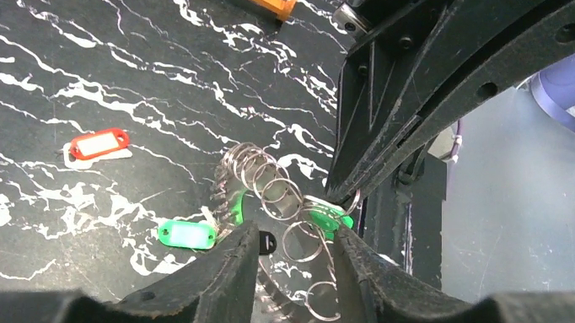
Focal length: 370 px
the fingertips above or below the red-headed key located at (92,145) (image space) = below
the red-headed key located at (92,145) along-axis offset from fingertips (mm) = 147
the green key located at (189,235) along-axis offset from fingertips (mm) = 92
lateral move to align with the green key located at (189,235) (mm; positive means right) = -97
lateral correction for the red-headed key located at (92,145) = left
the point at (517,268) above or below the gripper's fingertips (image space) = below
